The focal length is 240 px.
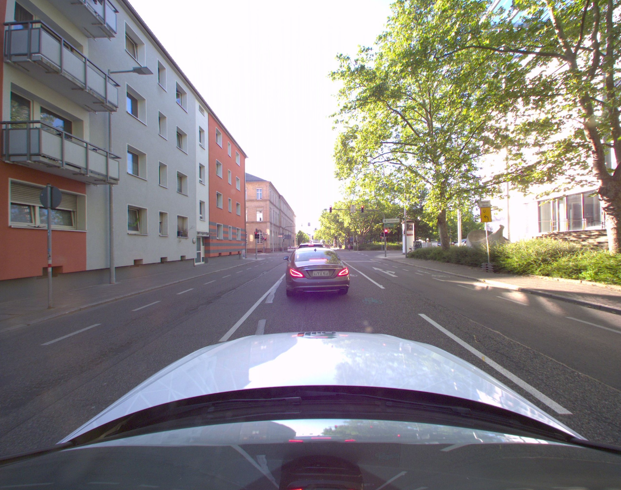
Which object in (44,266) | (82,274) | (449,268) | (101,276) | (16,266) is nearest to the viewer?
(16,266)

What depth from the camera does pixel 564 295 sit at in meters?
6.45

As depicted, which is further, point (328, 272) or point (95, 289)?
point (95, 289)

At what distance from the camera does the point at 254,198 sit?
148 feet

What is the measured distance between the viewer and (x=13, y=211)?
6.69m

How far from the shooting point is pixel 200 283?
10.2m

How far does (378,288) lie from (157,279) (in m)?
9.94

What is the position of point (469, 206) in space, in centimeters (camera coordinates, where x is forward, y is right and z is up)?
(1821, 1243, 297)

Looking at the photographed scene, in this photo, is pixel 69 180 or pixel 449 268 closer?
pixel 69 180

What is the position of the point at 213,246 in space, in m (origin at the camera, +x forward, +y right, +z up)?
(19.46, -8.01, -0.08)

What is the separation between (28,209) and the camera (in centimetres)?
749

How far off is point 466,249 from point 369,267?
582 centimetres

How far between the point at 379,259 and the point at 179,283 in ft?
59.7

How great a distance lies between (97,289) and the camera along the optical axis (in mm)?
8614

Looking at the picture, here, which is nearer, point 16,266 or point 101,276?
point 16,266

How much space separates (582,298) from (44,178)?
1591cm

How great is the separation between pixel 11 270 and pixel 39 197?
2.41 m

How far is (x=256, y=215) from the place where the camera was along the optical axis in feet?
149

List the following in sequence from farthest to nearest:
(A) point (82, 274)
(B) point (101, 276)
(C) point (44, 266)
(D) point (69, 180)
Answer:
(B) point (101, 276) > (A) point (82, 274) > (D) point (69, 180) > (C) point (44, 266)

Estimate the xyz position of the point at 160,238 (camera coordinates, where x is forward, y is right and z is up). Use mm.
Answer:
(12929, -8176, 365)

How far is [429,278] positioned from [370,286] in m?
3.68

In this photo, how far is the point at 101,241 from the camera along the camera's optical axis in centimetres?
938

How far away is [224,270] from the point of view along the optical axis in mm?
15317
